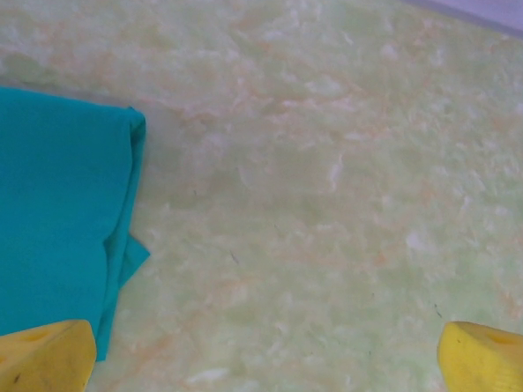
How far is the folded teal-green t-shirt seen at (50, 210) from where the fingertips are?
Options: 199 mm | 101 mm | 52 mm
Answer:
199 mm
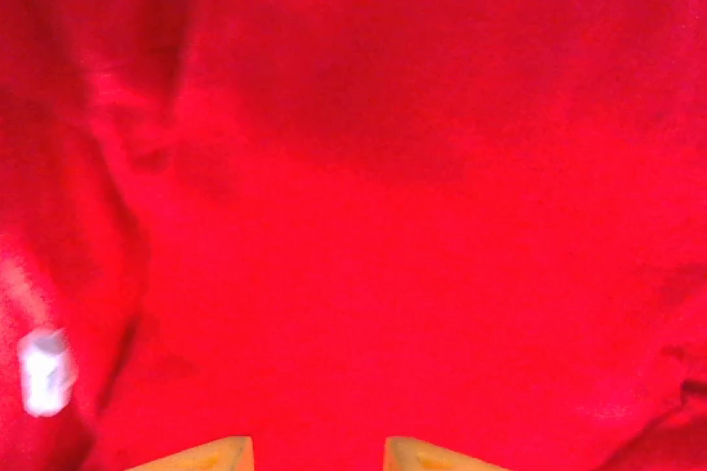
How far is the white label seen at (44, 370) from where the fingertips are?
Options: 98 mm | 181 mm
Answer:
98 mm
